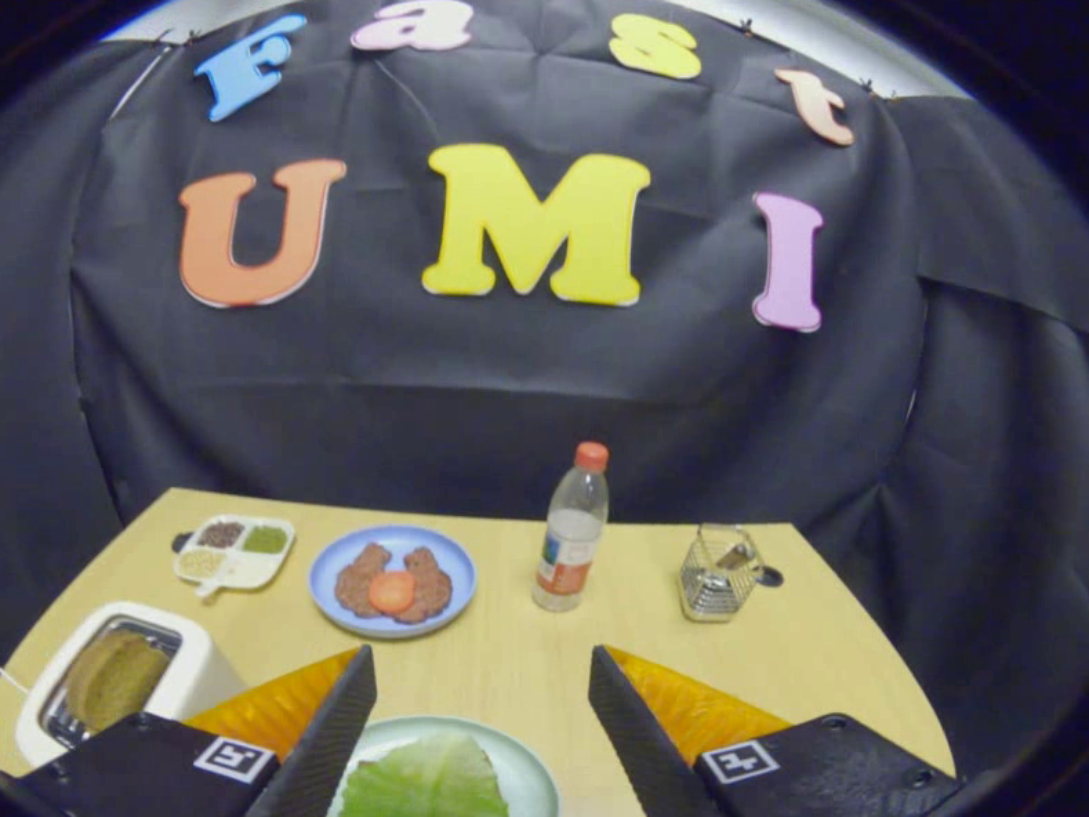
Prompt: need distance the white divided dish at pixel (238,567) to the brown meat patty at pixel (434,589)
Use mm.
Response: 258mm

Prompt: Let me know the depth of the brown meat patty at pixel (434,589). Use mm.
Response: 503mm

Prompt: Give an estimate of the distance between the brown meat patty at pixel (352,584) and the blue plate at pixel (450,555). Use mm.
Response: 136mm

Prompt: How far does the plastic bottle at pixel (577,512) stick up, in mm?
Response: 225mm

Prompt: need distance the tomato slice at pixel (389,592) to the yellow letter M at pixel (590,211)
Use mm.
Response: 695mm

